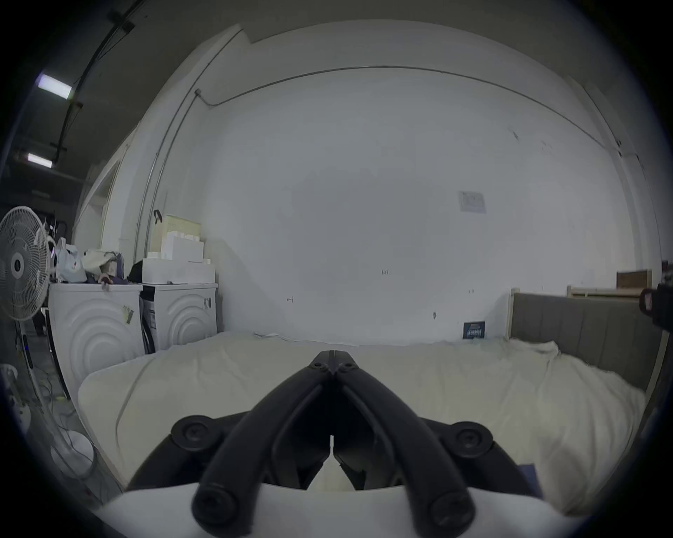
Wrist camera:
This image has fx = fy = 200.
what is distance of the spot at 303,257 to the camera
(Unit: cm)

135 centimeters

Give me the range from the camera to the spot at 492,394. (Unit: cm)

44 centimeters

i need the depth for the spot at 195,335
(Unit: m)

1.07 meters

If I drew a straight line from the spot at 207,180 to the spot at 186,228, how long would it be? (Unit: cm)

68 centimeters

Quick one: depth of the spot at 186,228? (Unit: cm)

121 centimeters

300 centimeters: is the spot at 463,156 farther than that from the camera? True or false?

false

